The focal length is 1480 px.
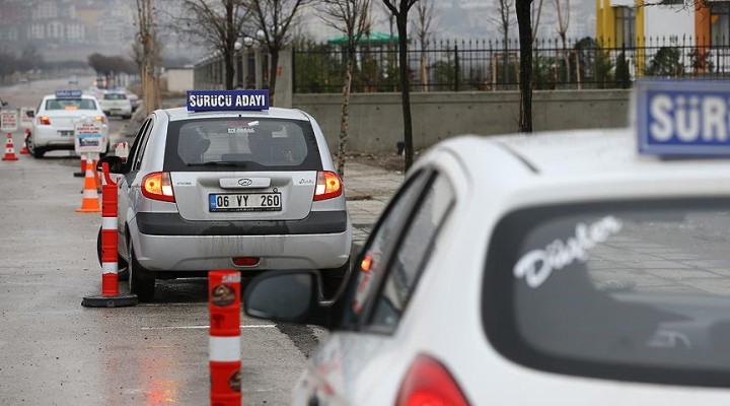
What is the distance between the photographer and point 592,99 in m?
31.0

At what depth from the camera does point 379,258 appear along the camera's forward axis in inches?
170

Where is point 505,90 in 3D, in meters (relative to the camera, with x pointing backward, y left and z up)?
(-31.56, -2.99, 2.38)

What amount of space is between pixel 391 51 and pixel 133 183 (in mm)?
20845

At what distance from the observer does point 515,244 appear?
3074mm

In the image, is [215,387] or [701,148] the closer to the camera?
[701,148]

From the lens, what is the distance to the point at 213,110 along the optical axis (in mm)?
11820

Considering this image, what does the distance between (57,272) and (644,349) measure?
35.1ft

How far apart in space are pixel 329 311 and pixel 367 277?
0.52 ft

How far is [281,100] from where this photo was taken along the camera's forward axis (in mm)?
31781

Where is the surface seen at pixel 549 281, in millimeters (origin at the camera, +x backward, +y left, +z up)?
(-3207, -398, -170)

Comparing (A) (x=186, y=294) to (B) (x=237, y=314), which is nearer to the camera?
(B) (x=237, y=314)

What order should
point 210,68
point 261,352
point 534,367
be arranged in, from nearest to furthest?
point 534,367 → point 261,352 → point 210,68

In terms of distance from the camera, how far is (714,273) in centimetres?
1200

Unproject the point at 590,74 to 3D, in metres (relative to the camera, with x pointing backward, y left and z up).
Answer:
(-32.09, -4.88, 2.77)

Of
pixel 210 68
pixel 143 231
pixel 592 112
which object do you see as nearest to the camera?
pixel 143 231

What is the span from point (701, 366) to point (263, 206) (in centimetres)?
804

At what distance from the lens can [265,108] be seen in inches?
464

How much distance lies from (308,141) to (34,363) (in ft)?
10.8

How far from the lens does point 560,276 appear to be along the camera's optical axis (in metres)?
3.26

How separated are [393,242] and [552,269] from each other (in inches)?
28.6

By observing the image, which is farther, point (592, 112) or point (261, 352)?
point (592, 112)

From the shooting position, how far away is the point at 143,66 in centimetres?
6975
